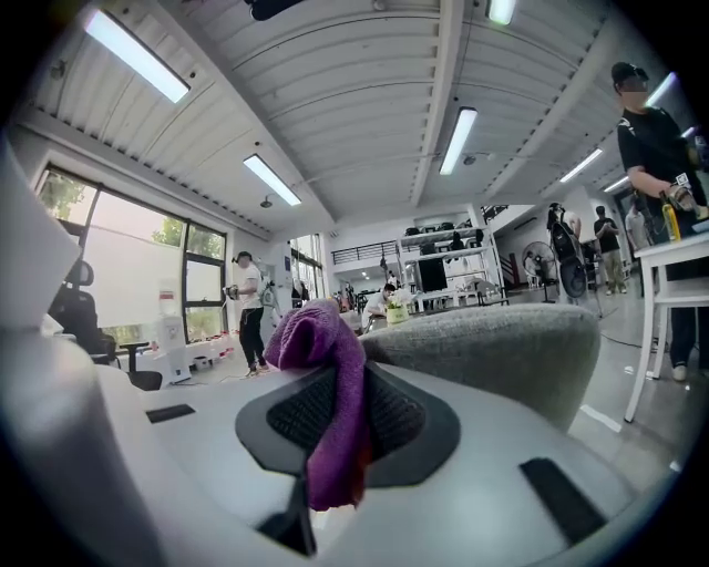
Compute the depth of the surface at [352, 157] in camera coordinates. ~7.4 ft.
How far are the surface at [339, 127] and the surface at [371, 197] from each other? ~6.0 ft.
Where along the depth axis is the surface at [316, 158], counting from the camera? ~7.1 ft.
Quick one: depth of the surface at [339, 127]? ~5.6 ft.
